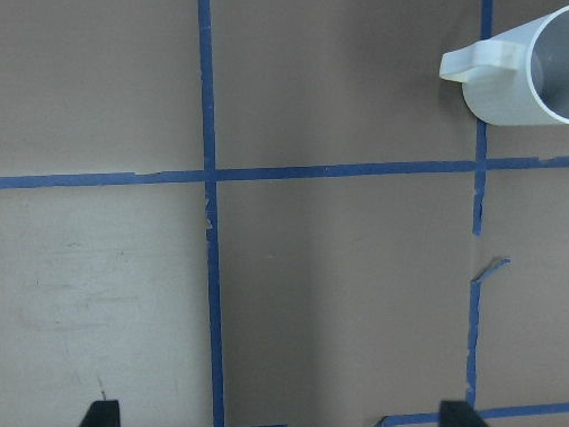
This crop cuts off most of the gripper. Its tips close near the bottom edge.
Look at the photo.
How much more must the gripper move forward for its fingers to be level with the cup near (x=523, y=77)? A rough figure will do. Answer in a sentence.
Moving straight along its axis, the tool tip reaches the level of the cup near (x=523, y=77) after 21 centimetres.

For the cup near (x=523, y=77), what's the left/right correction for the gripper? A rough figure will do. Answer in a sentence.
Relative to the jaws, the side-to-side position of the cup near (x=523, y=77) is 19 centimetres to the right.

